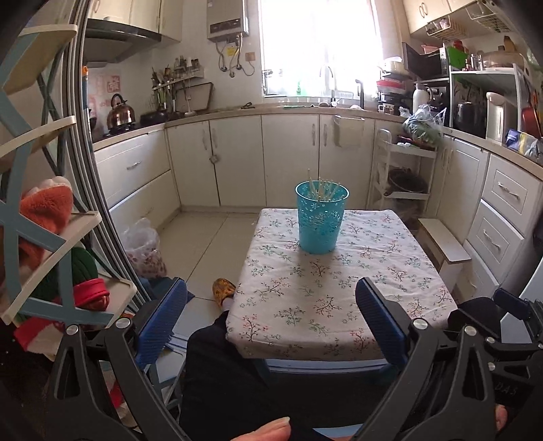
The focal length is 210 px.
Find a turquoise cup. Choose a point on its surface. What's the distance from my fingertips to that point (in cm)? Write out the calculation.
Where the fingertips would meet: at (270, 275), depth ≈ 13.1 cm
Turquoise cup: at (321, 221), depth ≈ 47.3 cm
Forward = object depth − fingertip depth = 47.3 − 13.1 = 34.2 cm
Right of the fingertips ≈ 11.9 cm
Down from the fingertips ≈ -3.2 cm
Distance = √(forward² + right² + down²) = √(34.2² + 11.9² + (-3.2)²) = 36.4 cm
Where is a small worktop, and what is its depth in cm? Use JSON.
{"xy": [339, 299], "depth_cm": 39.7}
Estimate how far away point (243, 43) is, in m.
1.361
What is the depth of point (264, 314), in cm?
37.3
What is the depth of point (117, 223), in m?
0.976
